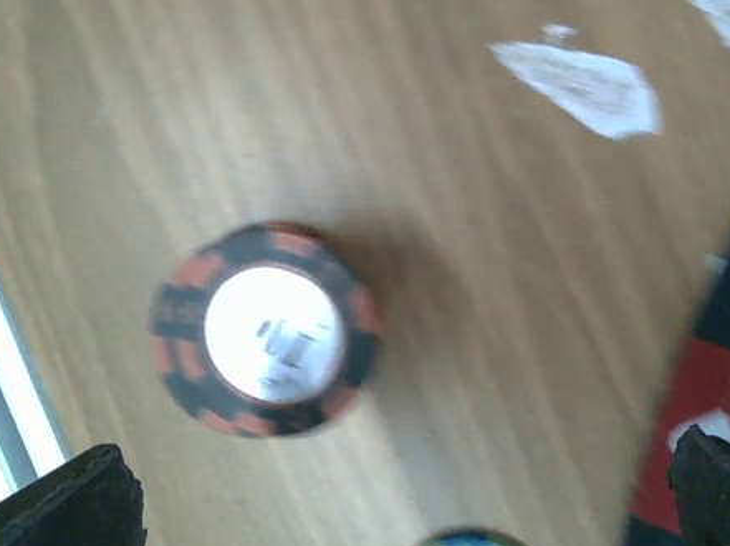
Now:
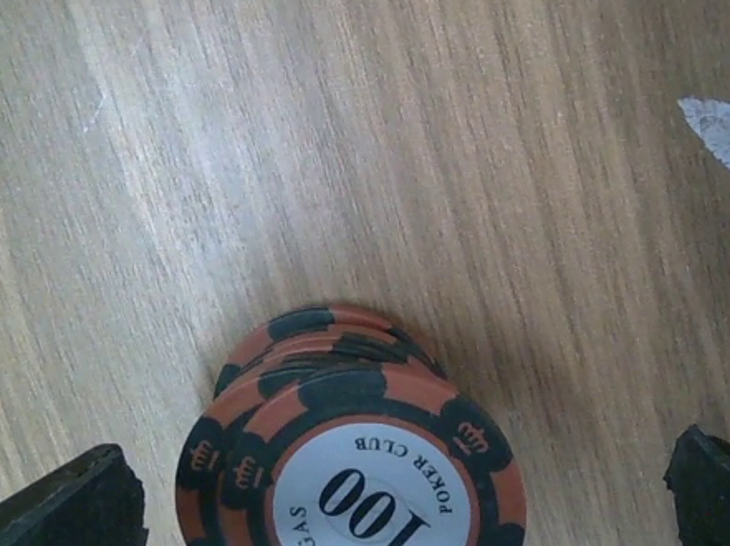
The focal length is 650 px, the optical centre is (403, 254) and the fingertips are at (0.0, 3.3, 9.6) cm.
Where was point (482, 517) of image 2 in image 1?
[348, 330]
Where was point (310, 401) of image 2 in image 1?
[222, 256]
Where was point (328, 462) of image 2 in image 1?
[242, 299]
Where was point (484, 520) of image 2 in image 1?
[349, 332]
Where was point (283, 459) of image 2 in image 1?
[210, 298]
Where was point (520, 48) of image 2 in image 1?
[377, 26]
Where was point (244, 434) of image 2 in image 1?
[186, 287]
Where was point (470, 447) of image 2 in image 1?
[336, 281]
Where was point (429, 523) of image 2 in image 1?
[315, 339]
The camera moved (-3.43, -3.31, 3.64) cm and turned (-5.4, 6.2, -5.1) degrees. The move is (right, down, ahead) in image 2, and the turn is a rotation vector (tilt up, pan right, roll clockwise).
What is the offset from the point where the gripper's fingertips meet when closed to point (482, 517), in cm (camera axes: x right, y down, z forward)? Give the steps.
Match in image 1: (348, 330)
Lens distortion: small
With the camera's turn undone = (348, 330) rotated by (5.4, -6.2, 5.1) degrees = (273, 261)
Shift in y = 261 - 517 = -256 px
Pixels from centre = 261 - 254 = 7 px
Depth = (focal length × move down - pixels from centre × move ahead) / shift = (650 × (-3.31) - 7 × 3.64) / (-256) = (-2151.5 - 25.48) / (-256) = -2176.98 / (-256) = 8.5 cm
Right of the camera = (x - centre x) × depth / focal length = (482 - 403) × 8.5 / 650 = 1.0 cm
Down from the camera = (y - centre y) × depth / focal length = (517 - 254) × 8.5 / 650 = 3.4 cm
Offset = (right, down, depth) - fingertips = (1.0, 3.4, 8.5) - (0.0, 3.3, 9.6) = (1.0, 0.1, -1.1) cm
Would the fingertips close on that exact spot? yes
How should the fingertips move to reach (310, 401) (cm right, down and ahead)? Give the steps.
Match in image 1: (222, 256)
Lens distortion: small
With the camera's turn undone = (222, 256) rotated by (5.4, -6.2, 5.1) degrees = (146, 173)
Shift in y = 173 - 401 = -228 px
Pixels from centre = 173 - 254 = -81 px
Depth = (focal length × move down - pixels from centre × move ahead) / shift = (650 × (-3.31) - (-81) × 3.64) / (-228) = (-2151.5 - (-294.84)) / (-228) = -1856.66 / (-228) = 8.1 cm
Right of the camera = (x - centre x) × depth / focal length = (310 - 403) × 8.1 / 650 = -1.2 cm
Down from the camera = (y - centre y) × depth / focal length = (401 - 254) × 8.1 / 650 = 1.8 cm
Offset = (right, down, depth) - fingertips = (-1.2, 1.8, 8.1) - (0.0, 3.3, 9.6) = (-1.2, -1.5, -1.5) cm
Would the fingertips close on that exact spot? no
